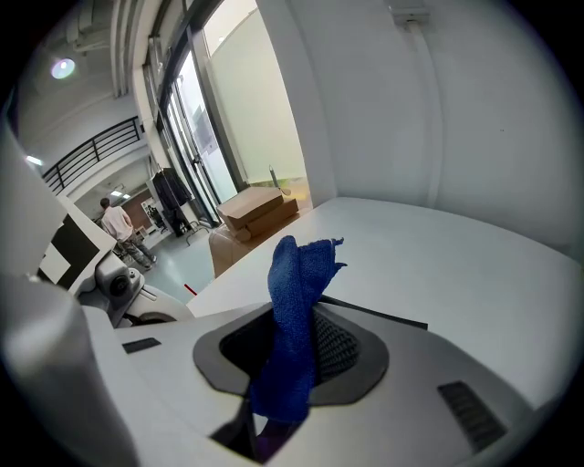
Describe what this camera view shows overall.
A fuzzy piece of fabric is held up in the gripper in front of a white surface beside a pale wall. Behind it on the left is a bright indoor space with tall glass doors, cardboard boxes, clothes on a rack and a railing higher up. A person in a light top and patterned trousers stands in the background with their back to the camera.
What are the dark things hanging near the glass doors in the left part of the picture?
They are dark clothes hanging on a rack.
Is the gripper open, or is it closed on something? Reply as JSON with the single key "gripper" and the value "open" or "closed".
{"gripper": "closed"}
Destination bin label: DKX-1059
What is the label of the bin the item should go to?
DKX-1059
Give the depth of the blue cloth at (294, 302) relative to the camera.
87 millimetres
